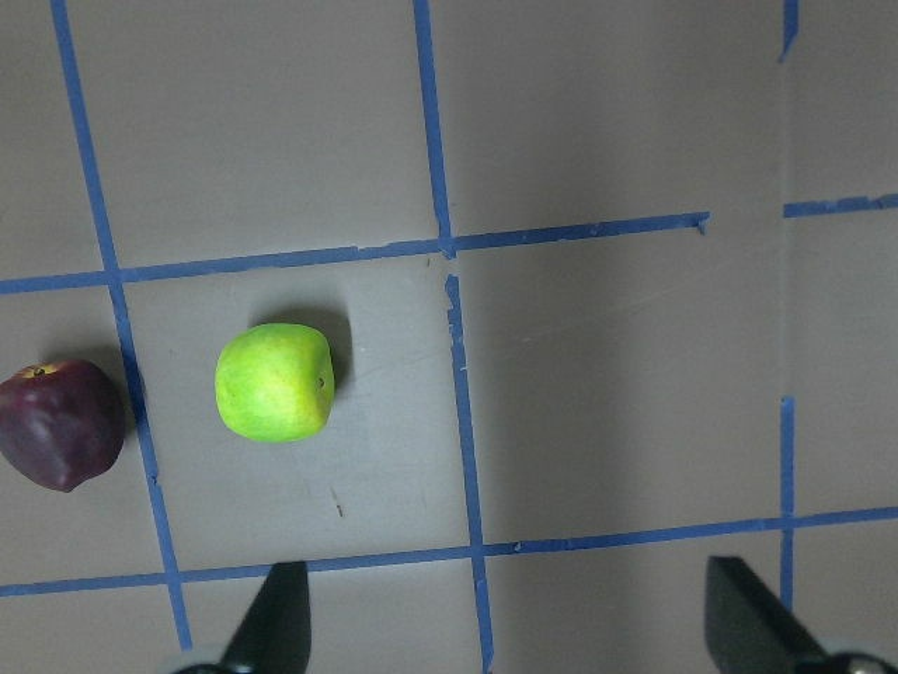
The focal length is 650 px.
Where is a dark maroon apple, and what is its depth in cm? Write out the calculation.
Location: (61, 407)
Opposite edges: (62, 361), (62, 490)
Apparent span = 490 − 361 = 129 px
Actual span ≈ 8.6 cm
Distance from the camera = focal length × actual span ÷ apparent span = 650 × 8.6 ÷ 129 = 43.3 cm
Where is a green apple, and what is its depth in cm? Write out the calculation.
Location: (275, 368)
Opposite edges: (215, 382), (333, 382)
Apparent span = 333 − 215 = 118 px
Actual span ≈ 7.4 cm
Distance from the camera = focal length × actual span ÷ apparent span = 650 × 7.4 ÷ 118 = 40.8 cm
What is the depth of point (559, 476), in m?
0.49
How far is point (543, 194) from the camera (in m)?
0.45
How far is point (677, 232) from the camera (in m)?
0.46
